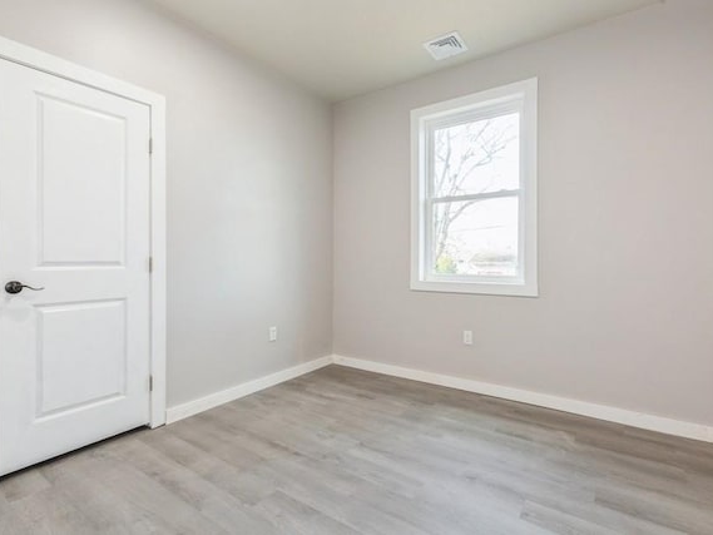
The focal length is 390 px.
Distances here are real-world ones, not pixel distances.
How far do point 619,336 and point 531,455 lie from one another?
1.09m

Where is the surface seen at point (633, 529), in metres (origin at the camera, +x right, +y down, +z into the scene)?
(1.13, 1.07, 1.57)

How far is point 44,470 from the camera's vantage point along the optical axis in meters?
2.01

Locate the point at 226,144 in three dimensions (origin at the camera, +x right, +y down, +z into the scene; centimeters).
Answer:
(-102, -96, 301)

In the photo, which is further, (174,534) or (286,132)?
(286,132)

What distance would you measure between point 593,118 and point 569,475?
2.30 m

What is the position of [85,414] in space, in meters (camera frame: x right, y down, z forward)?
(-1.56, 0.85, 2.22)

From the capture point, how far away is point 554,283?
2.86 m

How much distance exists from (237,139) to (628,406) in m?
3.44

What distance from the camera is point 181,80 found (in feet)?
8.85

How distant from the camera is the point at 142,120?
2.47 meters

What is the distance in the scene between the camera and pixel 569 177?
279cm

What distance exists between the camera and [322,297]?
400 centimetres

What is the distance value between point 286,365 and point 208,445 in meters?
1.30

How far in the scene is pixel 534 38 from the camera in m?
2.86

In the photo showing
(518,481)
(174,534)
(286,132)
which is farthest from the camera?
(286,132)

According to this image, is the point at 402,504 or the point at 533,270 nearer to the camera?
the point at 402,504

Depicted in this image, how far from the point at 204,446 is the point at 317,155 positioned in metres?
2.78

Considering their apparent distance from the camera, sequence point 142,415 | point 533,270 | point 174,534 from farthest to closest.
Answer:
point 533,270 > point 142,415 > point 174,534

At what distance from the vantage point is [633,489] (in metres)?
1.84

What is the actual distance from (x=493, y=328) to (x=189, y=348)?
2.34 meters

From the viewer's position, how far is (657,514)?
65.5 inches

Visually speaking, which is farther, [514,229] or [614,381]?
[514,229]
